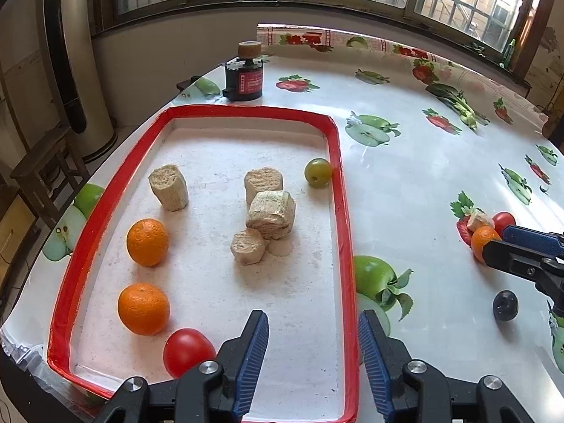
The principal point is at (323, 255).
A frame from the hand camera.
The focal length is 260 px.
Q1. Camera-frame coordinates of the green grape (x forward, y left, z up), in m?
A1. (0.232, -0.005, 0.069)

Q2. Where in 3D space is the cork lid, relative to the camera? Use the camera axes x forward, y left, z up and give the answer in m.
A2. (0.283, 0.087, 0.278)

